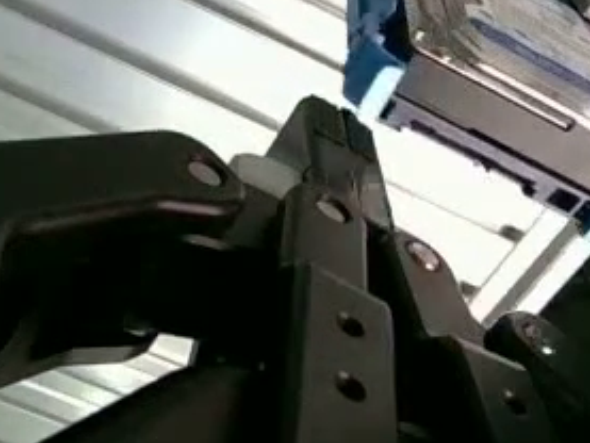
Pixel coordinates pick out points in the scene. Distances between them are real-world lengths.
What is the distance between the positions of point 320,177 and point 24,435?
1.424ft

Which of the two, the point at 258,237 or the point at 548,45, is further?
the point at 548,45

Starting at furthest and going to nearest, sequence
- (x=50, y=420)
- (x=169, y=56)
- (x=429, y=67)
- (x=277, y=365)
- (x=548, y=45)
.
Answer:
(x=50, y=420)
(x=169, y=56)
(x=548, y=45)
(x=429, y=67)
(x=277, y=365)

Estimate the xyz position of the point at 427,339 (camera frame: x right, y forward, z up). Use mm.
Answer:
(17, 109, -15)

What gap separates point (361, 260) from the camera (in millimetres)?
118

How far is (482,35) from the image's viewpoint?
22.9 centimetres

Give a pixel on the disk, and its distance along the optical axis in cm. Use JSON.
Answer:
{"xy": [512, 26], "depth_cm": 24.9}

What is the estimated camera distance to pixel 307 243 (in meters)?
0.11

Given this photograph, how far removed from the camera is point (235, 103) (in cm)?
38.1

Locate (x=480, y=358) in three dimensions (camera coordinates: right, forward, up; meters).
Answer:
(0.022, 0.102, -0.017)

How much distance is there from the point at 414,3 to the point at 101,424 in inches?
6.76

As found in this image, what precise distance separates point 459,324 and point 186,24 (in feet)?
0.89

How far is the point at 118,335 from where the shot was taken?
0.11m

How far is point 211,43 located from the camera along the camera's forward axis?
0.36 metres

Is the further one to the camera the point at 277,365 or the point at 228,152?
the point at 228,152

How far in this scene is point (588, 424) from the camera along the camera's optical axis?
0.11 meters

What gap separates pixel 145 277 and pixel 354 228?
0.108ft

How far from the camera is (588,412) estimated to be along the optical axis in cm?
10.9
